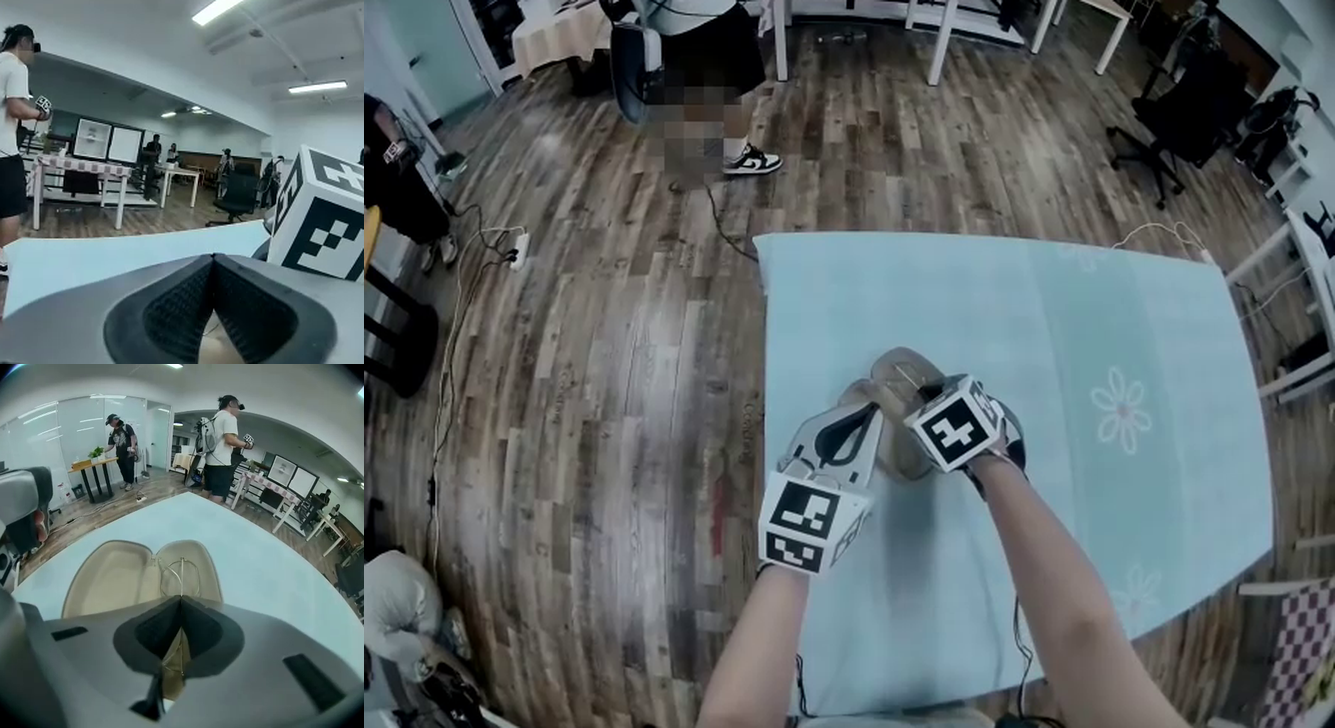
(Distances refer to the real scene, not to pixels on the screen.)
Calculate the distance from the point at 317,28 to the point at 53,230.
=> 4.54 meters.
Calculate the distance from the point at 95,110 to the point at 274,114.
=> 5.41 meters.
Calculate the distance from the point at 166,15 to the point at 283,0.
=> 2.07 meters.
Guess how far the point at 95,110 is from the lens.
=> 5.44 meters.
